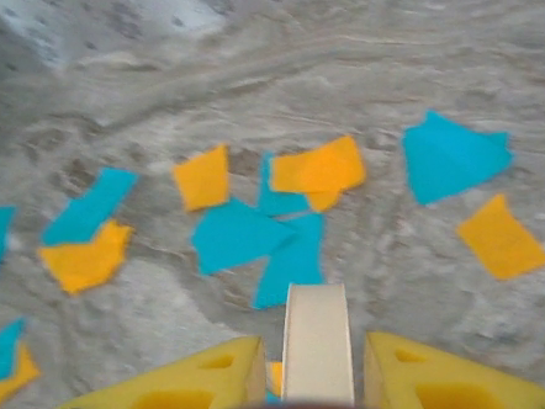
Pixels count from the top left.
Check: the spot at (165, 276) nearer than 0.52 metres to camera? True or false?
True.

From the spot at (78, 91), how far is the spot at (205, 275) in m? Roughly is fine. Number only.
0.32

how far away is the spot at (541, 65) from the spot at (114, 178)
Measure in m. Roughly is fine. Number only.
0.38

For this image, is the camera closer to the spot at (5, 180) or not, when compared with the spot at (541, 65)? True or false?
False.

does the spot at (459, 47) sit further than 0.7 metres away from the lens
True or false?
False.

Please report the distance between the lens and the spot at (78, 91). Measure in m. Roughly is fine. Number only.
0.56

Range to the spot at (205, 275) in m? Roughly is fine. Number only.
0.37

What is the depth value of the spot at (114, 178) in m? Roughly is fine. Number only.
0.46

